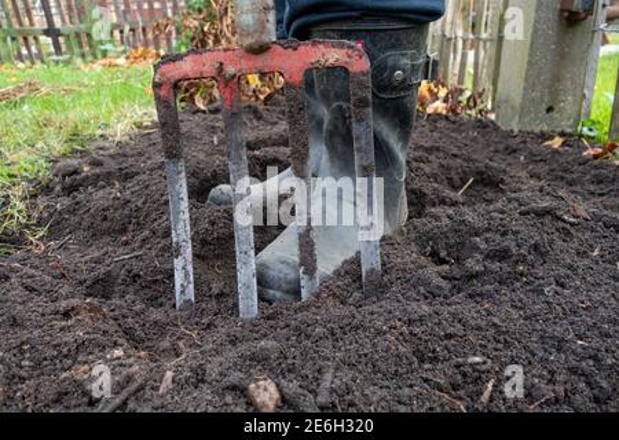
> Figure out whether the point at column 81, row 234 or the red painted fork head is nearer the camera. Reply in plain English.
When the red painted fork head and the point at column 81, row 234 are compared by distance to the camera, the closer is the red painted fork head.
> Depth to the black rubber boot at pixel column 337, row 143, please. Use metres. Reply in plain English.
The camera's distance to the black rubber boot at pixel column 337, row 143 comes out to 0.975 m.
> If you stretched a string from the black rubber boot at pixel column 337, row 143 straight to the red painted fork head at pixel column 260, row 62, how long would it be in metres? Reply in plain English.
The 3D distance between the black rubber boot at pixel column 337, row 143 and the red painted fork head at pixel column 260, row 62 comes to 0.178 m.
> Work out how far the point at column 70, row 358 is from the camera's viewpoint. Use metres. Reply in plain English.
The point at column 70, row 358 has a depth from the camera of 0.786 m.
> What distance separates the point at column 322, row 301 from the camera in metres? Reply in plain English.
The point at column 322, row 301 is at a depth of 0.855 m.
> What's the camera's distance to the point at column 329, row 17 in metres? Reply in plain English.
The depth of the point at column 329, row 17 is 0.891 m.
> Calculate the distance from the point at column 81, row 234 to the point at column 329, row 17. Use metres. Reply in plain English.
The segment joining the point at column 81, row 234 and the point at column 329, row 17 has a length of 0.429 m.
